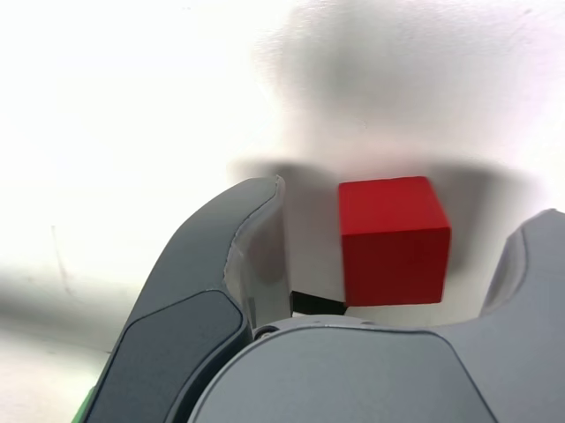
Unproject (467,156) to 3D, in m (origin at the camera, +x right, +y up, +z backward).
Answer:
(0.080, 0.024, -0.145)

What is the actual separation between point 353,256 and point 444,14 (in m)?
0.09

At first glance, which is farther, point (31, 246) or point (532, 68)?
point (31, 246)

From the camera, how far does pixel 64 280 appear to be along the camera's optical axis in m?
0.22

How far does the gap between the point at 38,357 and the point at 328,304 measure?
0.790 feet

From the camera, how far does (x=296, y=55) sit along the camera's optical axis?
0.13 metres

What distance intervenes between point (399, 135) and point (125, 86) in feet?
0.38

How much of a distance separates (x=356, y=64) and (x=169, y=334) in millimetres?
113

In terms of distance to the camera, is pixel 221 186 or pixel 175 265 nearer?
pixel 175 265

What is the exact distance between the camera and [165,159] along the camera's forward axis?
0.531 ft

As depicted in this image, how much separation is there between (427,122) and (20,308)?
28.2cm

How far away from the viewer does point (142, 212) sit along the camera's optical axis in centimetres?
18.1

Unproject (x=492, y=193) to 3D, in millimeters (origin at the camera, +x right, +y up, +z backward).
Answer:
(95, 8, -154)

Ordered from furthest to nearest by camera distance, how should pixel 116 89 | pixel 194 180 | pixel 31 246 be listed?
1. pixel 31 246
2. pixel 194 180
3. pixel 116 89

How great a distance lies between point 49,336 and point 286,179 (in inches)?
8.90

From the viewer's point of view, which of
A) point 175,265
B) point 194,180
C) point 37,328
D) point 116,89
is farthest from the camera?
point 37,328

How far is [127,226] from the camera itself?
0.19 meters

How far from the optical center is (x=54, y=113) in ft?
0.51

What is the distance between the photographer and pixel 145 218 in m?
0.18

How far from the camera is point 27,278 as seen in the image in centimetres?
22.0

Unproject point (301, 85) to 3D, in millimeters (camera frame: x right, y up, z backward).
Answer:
(9, 50, -136)

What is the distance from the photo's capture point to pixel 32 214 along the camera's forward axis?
0.19 metres

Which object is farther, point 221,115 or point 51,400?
point 51,400
